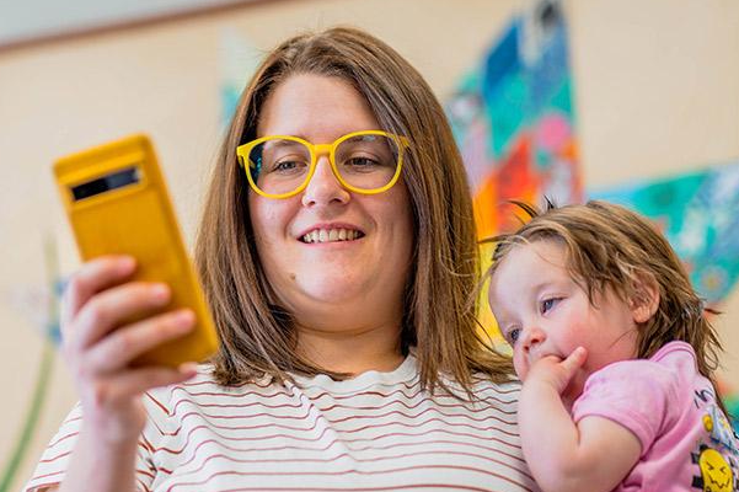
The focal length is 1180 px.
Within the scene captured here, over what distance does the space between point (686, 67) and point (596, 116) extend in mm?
198

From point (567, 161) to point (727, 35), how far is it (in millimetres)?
397

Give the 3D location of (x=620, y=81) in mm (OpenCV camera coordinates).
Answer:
(505, -331, 2417)

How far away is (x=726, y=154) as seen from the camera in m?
2.32

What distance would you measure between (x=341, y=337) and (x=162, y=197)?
59 centimetres

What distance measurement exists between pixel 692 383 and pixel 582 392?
0.36 feet

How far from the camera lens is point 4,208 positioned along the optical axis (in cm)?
271

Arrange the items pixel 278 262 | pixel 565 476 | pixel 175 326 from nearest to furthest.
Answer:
pixel 175 326, pixel 565 476, pixel 278 262

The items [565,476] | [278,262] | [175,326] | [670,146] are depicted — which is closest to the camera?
[175,326]

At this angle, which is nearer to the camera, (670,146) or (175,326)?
(175,326)

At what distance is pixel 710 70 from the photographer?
237 centimetres

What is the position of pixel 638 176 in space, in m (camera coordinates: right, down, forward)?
(0.53, -0.14, 2.36)

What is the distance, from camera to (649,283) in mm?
1277

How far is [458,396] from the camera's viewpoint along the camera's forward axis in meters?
1.33

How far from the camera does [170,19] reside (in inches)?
106

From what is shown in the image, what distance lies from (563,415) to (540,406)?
0.02 m

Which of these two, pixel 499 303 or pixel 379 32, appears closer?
pixel 499 303

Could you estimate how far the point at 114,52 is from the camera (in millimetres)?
2719

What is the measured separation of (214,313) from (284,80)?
0.30m

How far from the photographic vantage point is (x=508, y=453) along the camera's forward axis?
1.23 m

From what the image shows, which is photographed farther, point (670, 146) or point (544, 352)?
point (670, 146)

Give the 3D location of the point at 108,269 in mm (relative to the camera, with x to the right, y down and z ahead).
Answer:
(-188, 17, 839)

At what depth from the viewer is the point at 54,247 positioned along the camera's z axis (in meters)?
2.66
